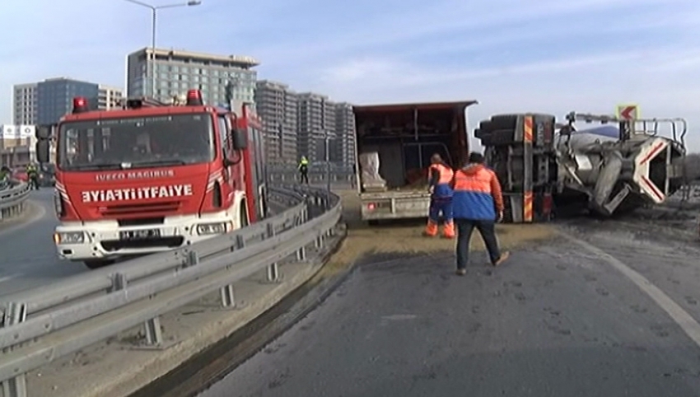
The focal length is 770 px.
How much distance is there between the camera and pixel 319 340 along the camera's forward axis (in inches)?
267

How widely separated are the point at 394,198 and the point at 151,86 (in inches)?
615

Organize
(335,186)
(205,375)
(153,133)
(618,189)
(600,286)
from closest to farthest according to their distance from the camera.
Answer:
1. (205,375)
2. (600,286)
3. (153,133)
4. (618,189)
5. (335,186)

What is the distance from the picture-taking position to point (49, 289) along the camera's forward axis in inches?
195

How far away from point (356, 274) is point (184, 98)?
4.58 metres

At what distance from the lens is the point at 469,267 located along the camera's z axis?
1076 centimetres

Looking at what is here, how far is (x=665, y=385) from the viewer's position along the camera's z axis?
5145 mm

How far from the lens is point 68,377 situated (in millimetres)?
5297

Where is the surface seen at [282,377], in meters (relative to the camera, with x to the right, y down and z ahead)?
(-0.49, 1.30, 5.63)

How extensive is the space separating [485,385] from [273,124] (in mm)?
24986

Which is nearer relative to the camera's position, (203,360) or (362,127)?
(203,360)

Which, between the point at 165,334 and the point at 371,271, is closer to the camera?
the point at 165,334

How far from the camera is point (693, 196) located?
20.7 meters

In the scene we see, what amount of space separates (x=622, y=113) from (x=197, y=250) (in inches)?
576

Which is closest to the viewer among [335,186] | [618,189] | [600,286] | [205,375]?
[205,375]

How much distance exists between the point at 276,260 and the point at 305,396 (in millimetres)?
4333

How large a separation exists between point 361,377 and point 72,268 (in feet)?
26.6

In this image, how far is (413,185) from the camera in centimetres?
1852

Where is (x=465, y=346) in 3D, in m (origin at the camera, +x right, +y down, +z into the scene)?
(0.95, 1.21, 6.32)

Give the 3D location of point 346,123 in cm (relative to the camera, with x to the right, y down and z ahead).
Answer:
(-11, -232, 2381)

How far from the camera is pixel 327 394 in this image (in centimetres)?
515

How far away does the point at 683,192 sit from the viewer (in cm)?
1953

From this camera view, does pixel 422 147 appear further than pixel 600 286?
Yes
